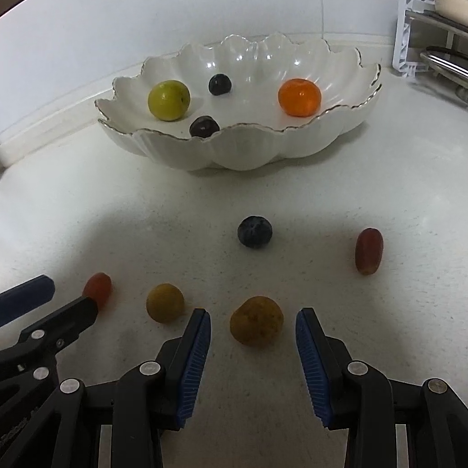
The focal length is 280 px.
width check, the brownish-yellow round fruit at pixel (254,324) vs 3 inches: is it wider No.
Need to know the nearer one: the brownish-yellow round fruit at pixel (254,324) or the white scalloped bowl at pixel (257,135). I'd say the brownish-yellow round fruit.
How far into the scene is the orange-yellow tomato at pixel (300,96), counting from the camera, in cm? The orange-yellow tomato at pixel (300,96) sits about 25 centimetres away.
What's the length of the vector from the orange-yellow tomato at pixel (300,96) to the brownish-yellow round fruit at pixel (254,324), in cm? They're about 22 centimetres apart.
